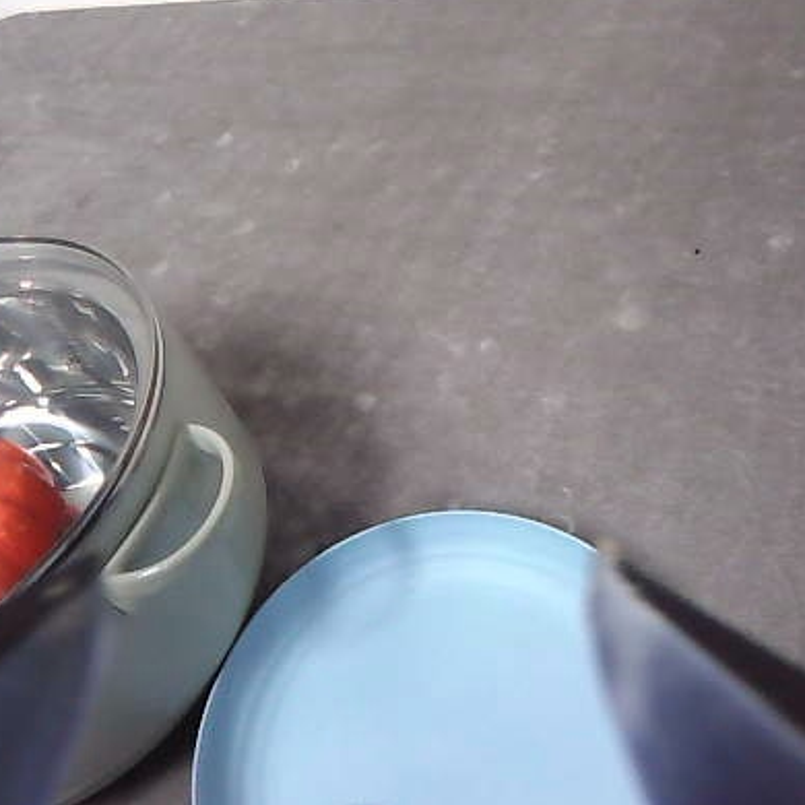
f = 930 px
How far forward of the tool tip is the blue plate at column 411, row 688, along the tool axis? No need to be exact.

21 centimeters.

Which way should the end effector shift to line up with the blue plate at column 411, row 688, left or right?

Right.

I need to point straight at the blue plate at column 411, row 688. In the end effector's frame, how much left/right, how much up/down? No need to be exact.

3 centimeters right and 18 centimeters down.

